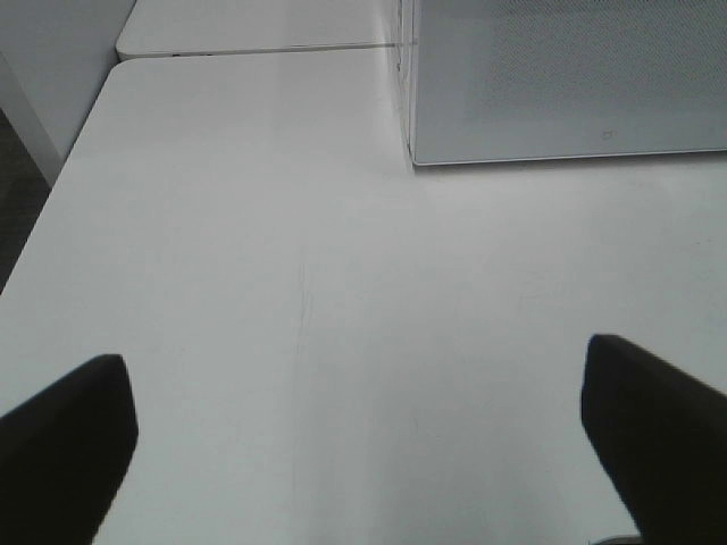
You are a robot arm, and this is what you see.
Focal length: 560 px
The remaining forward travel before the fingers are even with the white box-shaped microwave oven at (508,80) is 37.9 cm.
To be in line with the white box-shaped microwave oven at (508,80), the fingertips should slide 12.6 cm right.
